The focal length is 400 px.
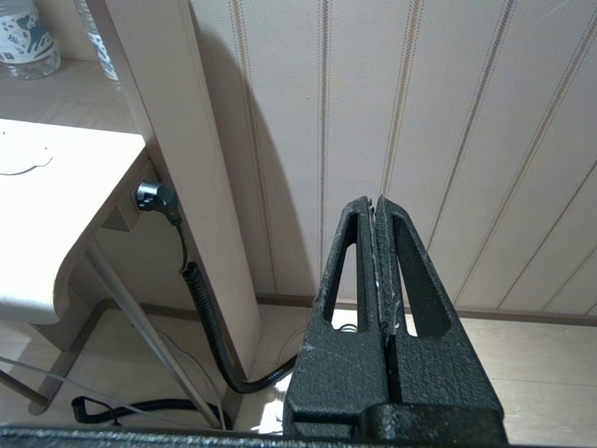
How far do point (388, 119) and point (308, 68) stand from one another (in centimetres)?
16.1

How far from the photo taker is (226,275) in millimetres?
810

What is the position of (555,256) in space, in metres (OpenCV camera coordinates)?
(0.606, 0.077, 0.889)

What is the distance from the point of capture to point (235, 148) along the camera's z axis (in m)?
0.795

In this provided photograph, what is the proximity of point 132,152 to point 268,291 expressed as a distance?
0.761m

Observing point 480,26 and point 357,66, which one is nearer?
point 480,26

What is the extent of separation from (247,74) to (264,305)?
2.453ft

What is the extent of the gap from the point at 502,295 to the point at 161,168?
0.931 meters

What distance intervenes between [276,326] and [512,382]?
26.33 inches

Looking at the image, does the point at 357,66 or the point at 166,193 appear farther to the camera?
the point at 357,66

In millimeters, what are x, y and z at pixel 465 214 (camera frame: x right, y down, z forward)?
(359, -21, 832)

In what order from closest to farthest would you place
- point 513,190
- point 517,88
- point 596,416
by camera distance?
point 517,88 → point 513,190 → point 596,416

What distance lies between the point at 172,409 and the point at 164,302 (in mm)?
303

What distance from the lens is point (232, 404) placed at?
3.457 feet

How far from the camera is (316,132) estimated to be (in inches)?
28.98

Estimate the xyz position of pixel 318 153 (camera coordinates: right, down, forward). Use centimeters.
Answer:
(3.8, -13.5, 77.0)

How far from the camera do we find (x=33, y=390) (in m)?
1.113

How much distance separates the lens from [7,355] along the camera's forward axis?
3.919 ft

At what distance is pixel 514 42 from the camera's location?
556 mm

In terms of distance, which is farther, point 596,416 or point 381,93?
point 596,416

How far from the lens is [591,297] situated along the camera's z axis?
982 millimetres

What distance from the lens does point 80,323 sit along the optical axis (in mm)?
1206

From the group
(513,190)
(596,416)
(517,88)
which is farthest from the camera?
(596,416)
